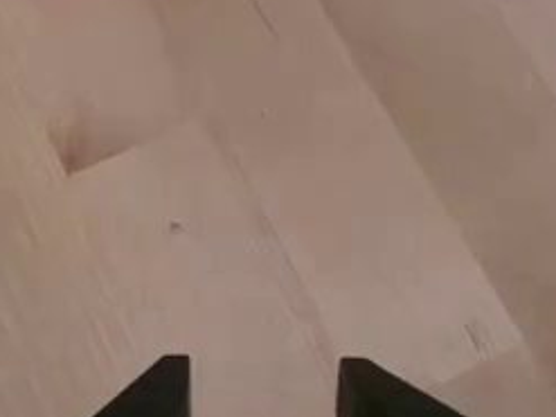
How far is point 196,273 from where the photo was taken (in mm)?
206

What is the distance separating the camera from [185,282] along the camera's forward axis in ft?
0.670

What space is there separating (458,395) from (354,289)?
0.127ft

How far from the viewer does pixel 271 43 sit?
9.27 inches

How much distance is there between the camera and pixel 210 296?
7.99 inches

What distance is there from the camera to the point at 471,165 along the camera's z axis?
219mm

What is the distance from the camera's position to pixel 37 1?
0.242 metres

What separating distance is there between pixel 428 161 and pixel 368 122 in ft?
0.070

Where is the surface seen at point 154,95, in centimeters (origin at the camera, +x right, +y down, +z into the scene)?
(-3.9, -3.5, 22.8)

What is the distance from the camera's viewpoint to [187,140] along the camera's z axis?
0.222 m

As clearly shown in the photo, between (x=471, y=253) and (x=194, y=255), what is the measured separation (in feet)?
0.254

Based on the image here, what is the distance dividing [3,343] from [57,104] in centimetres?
7.7

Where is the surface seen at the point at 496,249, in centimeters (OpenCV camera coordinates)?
(6.0, 1.2, 20.9)

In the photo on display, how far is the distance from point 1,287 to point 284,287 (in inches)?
3.21

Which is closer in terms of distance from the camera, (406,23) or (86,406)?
(86,406)

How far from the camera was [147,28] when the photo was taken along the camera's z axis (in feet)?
0.780

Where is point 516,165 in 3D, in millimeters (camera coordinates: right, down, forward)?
(68, -12, 219)

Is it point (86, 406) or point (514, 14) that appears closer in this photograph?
point (86, 406)

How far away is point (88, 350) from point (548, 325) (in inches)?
4.90

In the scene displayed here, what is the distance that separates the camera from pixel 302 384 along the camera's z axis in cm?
19.4

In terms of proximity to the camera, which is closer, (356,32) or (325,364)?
(325,364)
